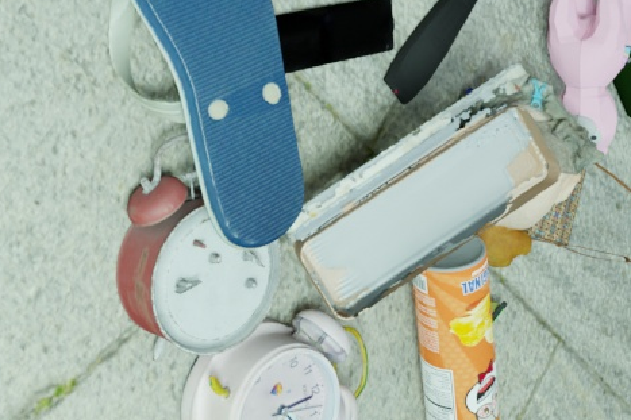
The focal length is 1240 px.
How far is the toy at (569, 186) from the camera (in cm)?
105.3
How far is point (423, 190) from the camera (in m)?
0.889
